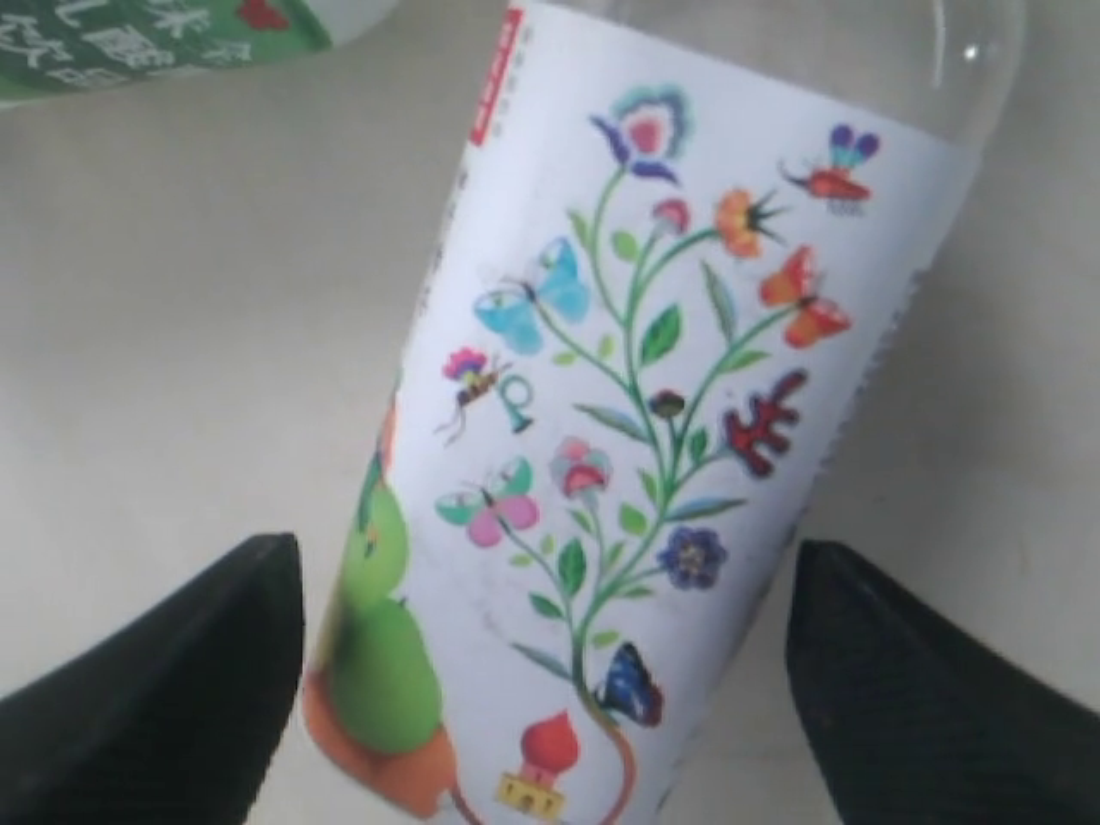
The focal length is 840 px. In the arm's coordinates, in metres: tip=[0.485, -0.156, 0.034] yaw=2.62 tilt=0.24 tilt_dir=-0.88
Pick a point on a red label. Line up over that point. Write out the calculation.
Red label: at (506, 43)
Going straight down, the gripper lands at: (559, 600)
Gap right in the image ~ -0.008 m
Gap up in the image ~ 0.074 m
Image right, in the arm's axes = (cos(yaw), sin(yaw)) = (cos(2.62), sin(2.62)) = (-0.867, 0.498)
Image up, in the arm's axes = (-sin(yaw), cos(yaw)) = (-0.498, -0.867)
Move = gap right * image right + gap up * image up = -0.008 * (-0.867, 0.498) + 0.074 * (-0.498, -0.867) = (-0.030, -0.068) m
New position = tip + move = (0.485, -0.156) + (-0.030, -0.068) = (0.455, -0.224) m
Distance to move = sqrt((-0.030)**2 + (-0.068)**2) = 0.074 m
Lined up to begin with (within 0.02 m)? 0.074 >= 0.02, so no
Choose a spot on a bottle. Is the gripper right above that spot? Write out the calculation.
Bottle: at (712, 189)
Going straight down, the gripper lands at: (559, 600)
Gap right in the image ~ 0.018 m
Gap up in the image ~ 0.057 m
Image right, in the arm's axes = (cos(yaw), sin(yaw)) = (cos(2.62), sin(2.62)) = (-0.867, 0.498)
Image up, in the arm's axes = (-sin(yaw), cos(yaw)) = (-0.498, -0.867)
Move = gap right * image right + gap up * image up = 0.018 * (-0.867, 0.498) + 0.057 * (-0.498, -0.867) = (-0.044, -0.040) m
New position = tip + move = (0.485, -0.156) + (-0.044, -0.040) = (0.441, -0.196) m
Distance to move = sqrt((-0.044)**2 + (-0.040)**2) = 0.059 m
Lined up (within 0.02 m)? 0.059 >= 0.02, so no
